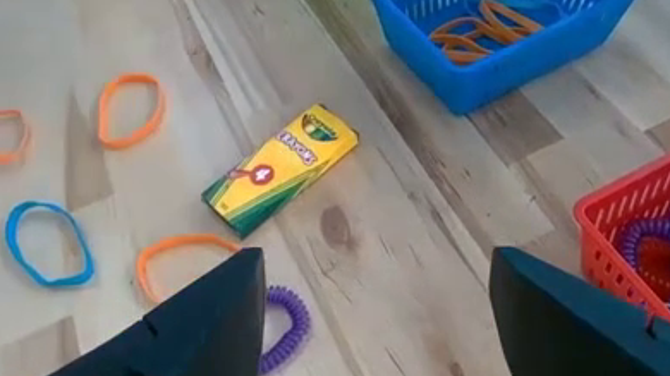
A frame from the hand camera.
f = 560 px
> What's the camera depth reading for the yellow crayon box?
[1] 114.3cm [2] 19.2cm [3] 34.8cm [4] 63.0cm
[3]
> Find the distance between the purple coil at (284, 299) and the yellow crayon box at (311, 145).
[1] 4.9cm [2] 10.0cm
[2]
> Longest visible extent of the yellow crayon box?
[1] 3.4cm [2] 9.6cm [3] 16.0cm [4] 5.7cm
[2]
